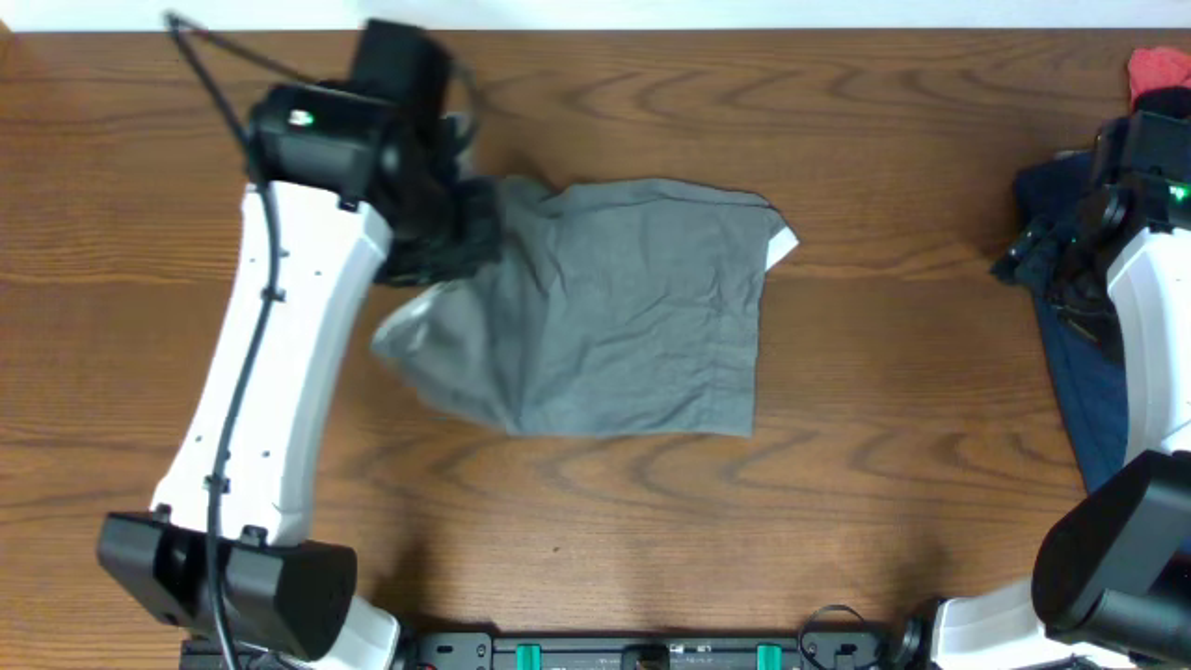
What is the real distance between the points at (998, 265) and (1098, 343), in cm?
10.8
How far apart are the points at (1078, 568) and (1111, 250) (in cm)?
22.5
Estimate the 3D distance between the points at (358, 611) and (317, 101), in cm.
35.8
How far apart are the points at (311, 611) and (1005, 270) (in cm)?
64.4
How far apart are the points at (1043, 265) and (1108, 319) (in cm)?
6.7
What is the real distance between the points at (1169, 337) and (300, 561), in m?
0.490
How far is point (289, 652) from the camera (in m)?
0.461
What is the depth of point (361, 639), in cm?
62.8
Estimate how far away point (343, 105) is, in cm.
45.4
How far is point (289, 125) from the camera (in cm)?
44.9
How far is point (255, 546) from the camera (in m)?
0.398
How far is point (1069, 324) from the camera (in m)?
0.727
